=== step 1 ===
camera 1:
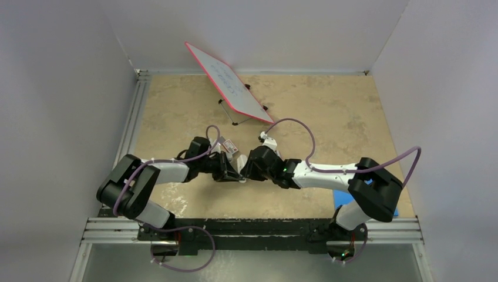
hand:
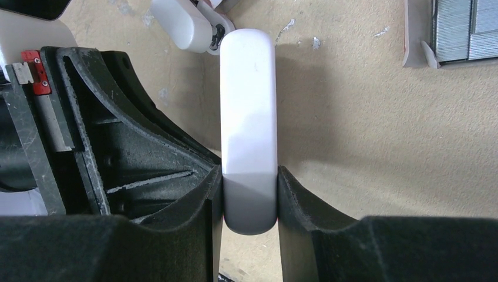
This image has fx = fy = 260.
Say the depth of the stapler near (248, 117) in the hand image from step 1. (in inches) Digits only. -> 4.9
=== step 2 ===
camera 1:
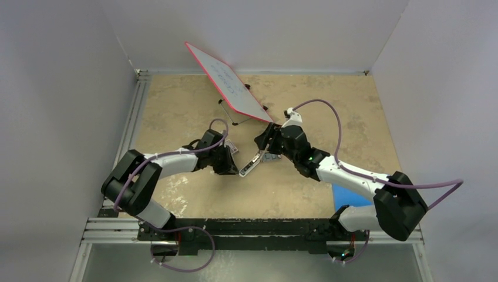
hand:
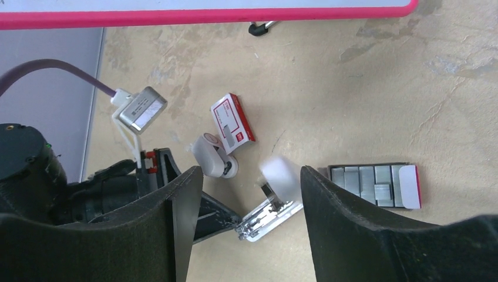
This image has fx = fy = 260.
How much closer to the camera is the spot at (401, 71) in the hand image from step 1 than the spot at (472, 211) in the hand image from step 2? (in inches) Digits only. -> 2.1
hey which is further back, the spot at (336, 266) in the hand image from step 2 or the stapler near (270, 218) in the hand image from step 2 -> stapler near (270, 218) in the hand image from step 2
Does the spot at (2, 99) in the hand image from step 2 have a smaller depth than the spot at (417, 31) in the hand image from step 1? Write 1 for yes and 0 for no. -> 0
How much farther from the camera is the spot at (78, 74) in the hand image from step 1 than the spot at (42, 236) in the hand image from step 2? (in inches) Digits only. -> 3.4
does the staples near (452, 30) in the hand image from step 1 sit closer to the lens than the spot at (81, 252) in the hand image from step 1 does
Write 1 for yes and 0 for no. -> 0
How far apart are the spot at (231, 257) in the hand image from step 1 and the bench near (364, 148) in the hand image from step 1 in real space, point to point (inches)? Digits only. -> 6.8
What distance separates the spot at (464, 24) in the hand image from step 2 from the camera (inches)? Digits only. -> 7.9
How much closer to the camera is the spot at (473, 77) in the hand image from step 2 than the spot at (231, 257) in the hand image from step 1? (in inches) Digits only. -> 2.4
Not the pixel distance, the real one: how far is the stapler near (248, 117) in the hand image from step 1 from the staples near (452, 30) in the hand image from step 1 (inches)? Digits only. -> 4.2
